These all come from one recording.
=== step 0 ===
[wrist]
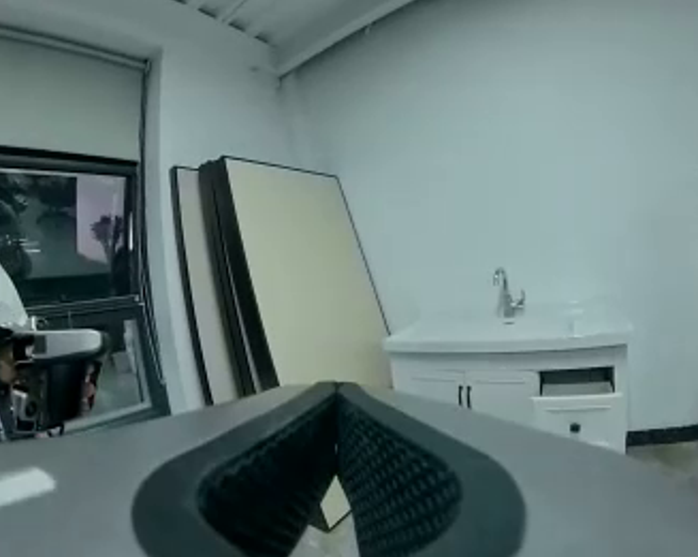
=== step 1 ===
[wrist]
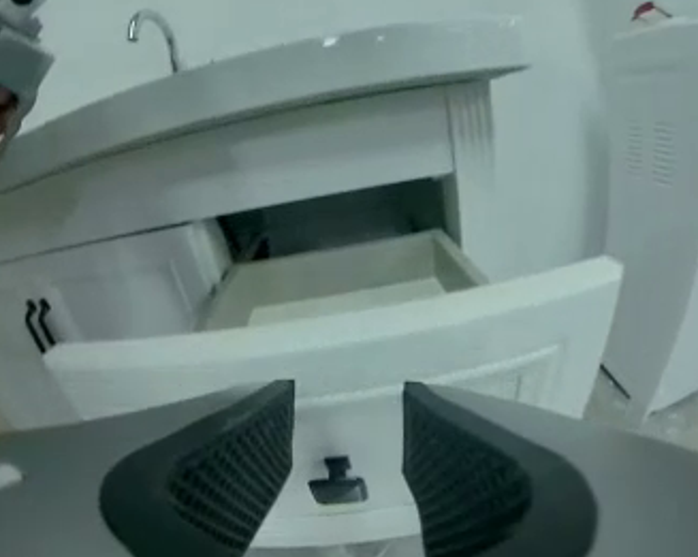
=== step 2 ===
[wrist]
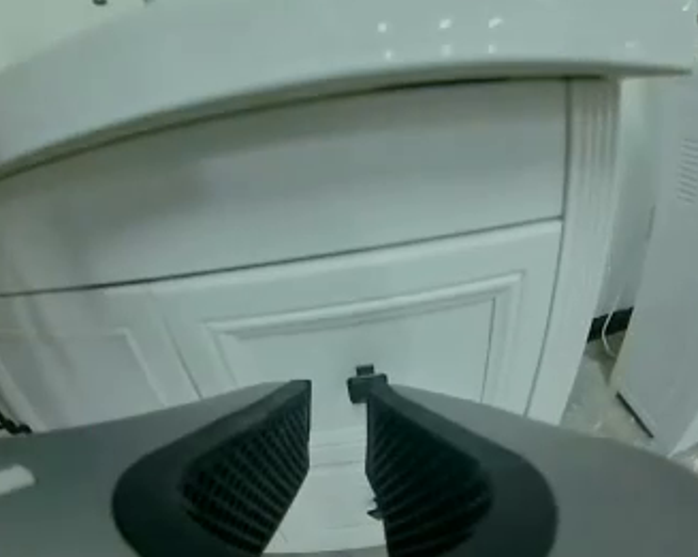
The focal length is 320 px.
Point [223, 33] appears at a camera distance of ten centimetres.
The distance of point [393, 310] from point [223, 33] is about eighteen centimetres.
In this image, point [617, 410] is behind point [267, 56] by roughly sixty-one centimetres.
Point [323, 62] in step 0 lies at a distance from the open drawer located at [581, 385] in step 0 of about two hundred fifty-nine centimetres.
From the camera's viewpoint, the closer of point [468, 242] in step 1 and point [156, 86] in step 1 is point [156, 86] in step 1.
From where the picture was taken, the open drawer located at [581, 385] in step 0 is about one hundred nine centimetres away.
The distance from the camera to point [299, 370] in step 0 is one hundred forty-nine centimetres.
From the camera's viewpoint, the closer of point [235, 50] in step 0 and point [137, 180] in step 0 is point [137, 180] in step 0.
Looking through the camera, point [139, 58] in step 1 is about sixty-one centimetres away.
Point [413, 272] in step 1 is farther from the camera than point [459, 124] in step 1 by eleven centimetres.
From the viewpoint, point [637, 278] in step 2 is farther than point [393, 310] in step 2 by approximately fifty-three centimetres.
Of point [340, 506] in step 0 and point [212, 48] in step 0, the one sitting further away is point [212, 48] in step 0.
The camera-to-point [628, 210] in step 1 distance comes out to sixty-one centimetres.
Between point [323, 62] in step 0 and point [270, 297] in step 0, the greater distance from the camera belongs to point [323, 62] in step 0.
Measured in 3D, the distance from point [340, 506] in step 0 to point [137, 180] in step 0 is two hundred six centimetres.
